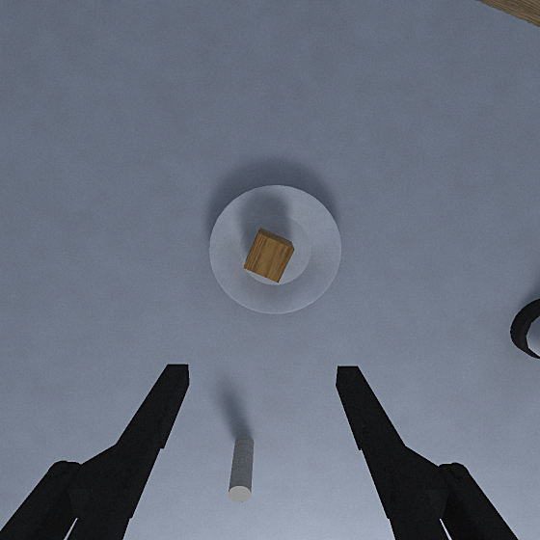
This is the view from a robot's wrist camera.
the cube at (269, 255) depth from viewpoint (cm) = 32.4
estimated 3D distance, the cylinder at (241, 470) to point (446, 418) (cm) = 33.5
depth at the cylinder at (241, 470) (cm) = 40.7
